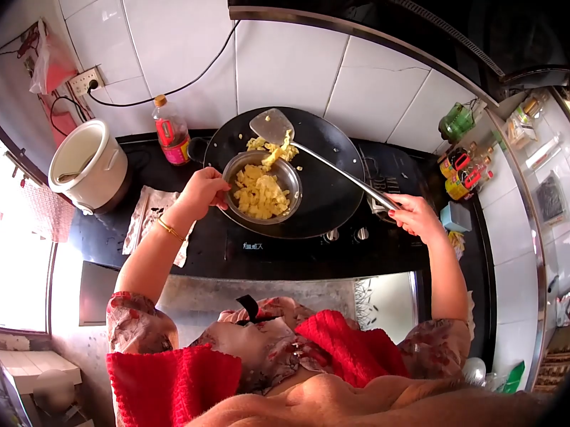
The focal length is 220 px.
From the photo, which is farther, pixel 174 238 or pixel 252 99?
pixel 252 99

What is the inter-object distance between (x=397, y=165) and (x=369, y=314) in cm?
82.3

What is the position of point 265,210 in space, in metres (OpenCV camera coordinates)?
(-0.041, -0.006, 0.457)

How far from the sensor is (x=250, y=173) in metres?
0.470

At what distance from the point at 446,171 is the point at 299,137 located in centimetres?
79.5

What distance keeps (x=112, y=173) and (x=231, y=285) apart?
1.043 meters

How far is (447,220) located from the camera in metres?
0.726

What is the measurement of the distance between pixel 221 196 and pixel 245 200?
0.055m

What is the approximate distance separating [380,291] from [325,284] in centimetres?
49.2

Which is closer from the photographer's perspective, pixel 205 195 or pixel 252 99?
pixel 205 195

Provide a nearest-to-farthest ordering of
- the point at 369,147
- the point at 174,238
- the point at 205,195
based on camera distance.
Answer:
the point at 174,238 → the point at 205,195 → the point at 369,147

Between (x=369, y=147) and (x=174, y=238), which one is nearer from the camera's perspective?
(x=174, y=238)

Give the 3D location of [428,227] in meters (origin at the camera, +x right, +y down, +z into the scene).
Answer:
(0.258, 0.025, 0.332)

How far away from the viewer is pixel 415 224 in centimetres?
35.1

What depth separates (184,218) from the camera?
0.336 metres

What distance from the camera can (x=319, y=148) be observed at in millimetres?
655

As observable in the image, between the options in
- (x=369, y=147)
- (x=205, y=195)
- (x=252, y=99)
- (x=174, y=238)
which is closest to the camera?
(x=174, y=238)

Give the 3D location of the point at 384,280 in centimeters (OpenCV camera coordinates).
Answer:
(48.9, 32.6, 96.0)

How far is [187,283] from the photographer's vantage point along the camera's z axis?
1289 mm

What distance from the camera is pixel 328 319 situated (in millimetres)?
281

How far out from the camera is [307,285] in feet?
4.589

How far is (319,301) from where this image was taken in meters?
1.389

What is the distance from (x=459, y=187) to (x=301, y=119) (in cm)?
76.9
